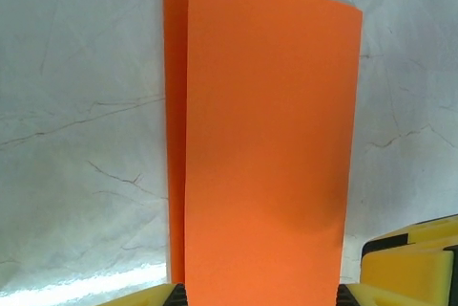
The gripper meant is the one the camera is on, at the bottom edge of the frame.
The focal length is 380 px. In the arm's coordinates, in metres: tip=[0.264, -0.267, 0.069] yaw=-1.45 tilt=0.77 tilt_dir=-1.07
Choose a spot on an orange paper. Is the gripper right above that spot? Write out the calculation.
Orange paper: at (273, 50)
Spot straight below the gripper: (161, 242)
Error right in the image ≈ 0.049 m
Error up in the image ≈ 0.067 m
Image right, in the arm's axes = (cos(yaw), sin(yaw)) = (cos(-1.45), sin(-1.45)) = (0.121, -0.993)
Image up, in the arm's axes = (-sin(yaw), cos(yaw)) = (0.993, 0.121)
Move = error right × image right + error up × image up = 0.049 × (0.121, -0.993) + 0.067 × (0.993, 0.121) = (0.072, -0.041) m
New position = tip + move = (0.264, -0.267) + (0.072, -0.041) = (0.336, -0.308) m
Distance to move = √(0.072² + (-0.041)²) = 0.083 m
Lined up (within 0.02 m)? 0.083 ≥ 0.02, so no
